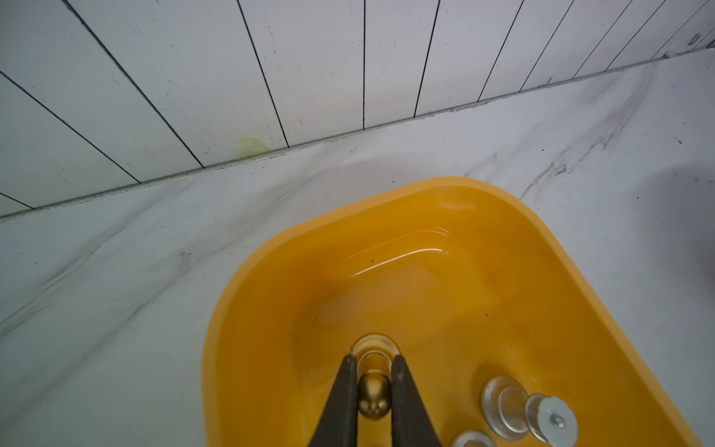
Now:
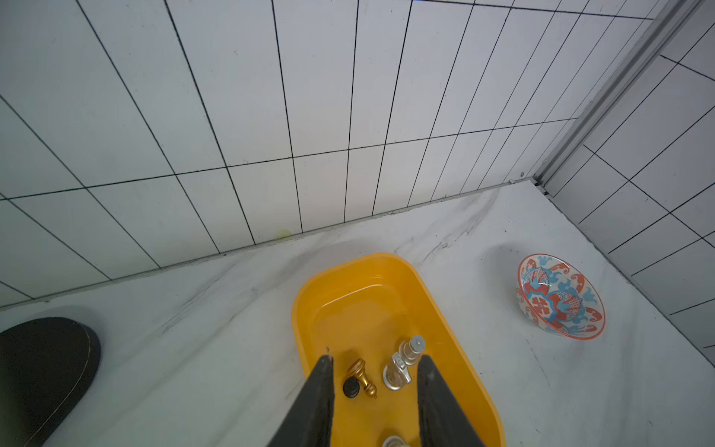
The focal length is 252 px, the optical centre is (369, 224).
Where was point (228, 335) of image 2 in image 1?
[121, 350]
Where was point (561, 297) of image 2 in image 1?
out of view
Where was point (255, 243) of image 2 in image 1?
[202, 165]
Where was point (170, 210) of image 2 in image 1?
out of view
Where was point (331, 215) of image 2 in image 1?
[338, 115]
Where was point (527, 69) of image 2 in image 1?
out of view
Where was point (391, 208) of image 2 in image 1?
[450, 104]
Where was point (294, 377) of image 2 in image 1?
out of view
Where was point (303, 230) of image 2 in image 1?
[289, 143]
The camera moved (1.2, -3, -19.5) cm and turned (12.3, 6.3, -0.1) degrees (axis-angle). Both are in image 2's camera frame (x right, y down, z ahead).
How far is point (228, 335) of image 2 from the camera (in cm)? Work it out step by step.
Match in image 1: (121, 350)
Lens distortion: small, but non-square pixels can throw off triangulation
Depth ≈ 31.0 cm
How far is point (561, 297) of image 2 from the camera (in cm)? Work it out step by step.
Match in image 1: out of view, so can't triangulate
Depth ≈ 39.2 cm
